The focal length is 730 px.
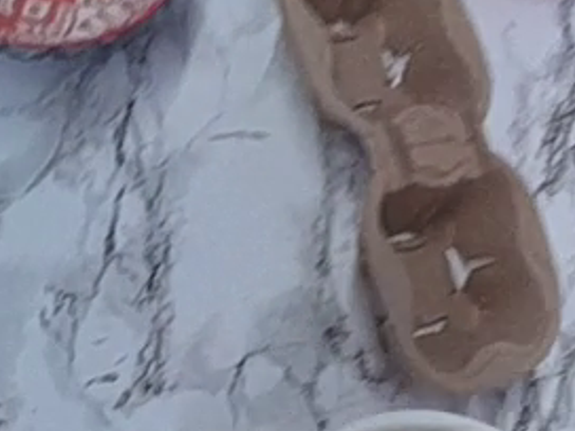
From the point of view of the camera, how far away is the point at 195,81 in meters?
0.33

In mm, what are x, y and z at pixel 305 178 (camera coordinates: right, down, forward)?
(8, -17, 336)

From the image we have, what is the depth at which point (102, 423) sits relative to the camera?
26.9 cm

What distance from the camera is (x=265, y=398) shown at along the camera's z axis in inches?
11.82

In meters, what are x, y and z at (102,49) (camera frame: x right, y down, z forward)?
(-0.079, -0.074, 0.310)

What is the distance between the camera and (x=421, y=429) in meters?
0.10

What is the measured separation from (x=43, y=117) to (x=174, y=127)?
0.06 metres

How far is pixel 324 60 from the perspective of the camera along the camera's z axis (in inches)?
12.10

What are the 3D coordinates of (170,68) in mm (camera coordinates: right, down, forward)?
(-51, -66, 322)

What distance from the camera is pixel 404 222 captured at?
1.115 feet

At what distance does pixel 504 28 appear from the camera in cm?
42.5

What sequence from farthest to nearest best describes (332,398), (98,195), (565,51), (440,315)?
1. (565,51)
2. (440,315)
3. (332,398)
4. (98,195)

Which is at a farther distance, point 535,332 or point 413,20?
point 413,20

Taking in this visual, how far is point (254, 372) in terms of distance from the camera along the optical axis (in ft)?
0.99

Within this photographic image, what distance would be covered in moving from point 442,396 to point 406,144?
0.393ft

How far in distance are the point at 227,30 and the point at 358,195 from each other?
99mm

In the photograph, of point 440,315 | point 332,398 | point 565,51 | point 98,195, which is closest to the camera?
point 98,195

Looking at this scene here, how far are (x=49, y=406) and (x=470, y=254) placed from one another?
20.8cm

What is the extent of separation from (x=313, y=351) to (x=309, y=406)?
2.4 centimetres

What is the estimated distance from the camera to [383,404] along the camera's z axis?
32.4cm

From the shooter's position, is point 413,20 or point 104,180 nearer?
point 104,180

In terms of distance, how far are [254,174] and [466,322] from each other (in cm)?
12.4
